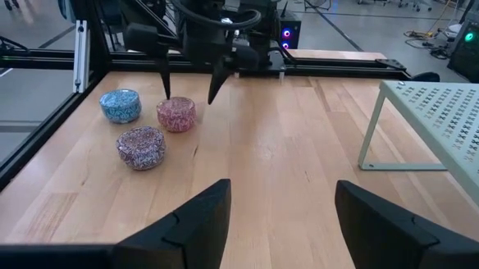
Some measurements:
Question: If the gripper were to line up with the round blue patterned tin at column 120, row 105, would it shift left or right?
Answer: Left.

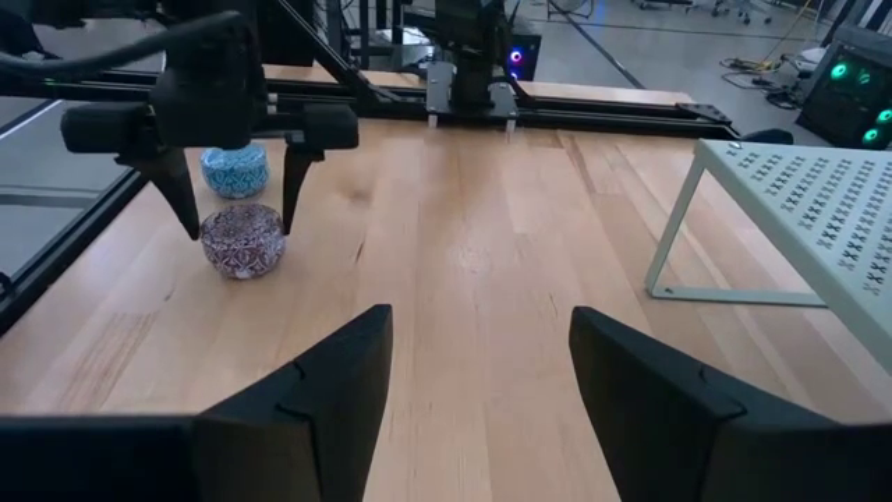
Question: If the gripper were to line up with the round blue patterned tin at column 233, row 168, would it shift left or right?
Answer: Left.

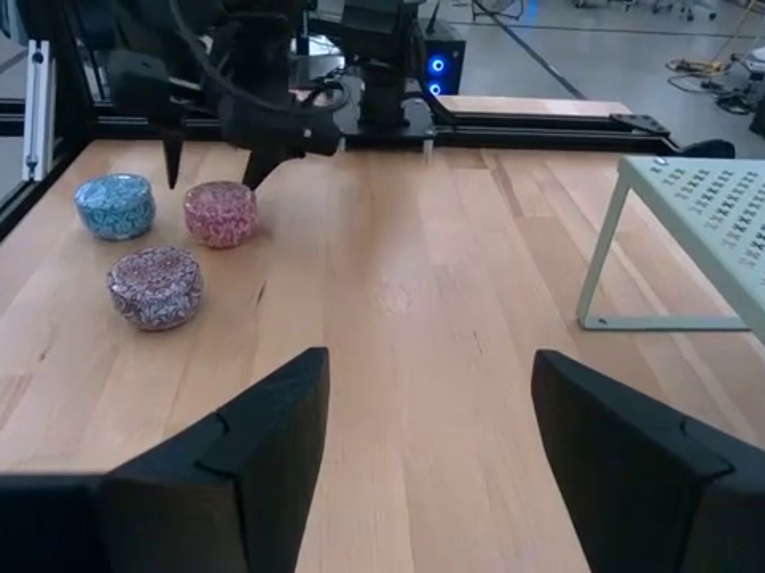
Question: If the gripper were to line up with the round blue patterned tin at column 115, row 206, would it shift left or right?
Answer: Left.

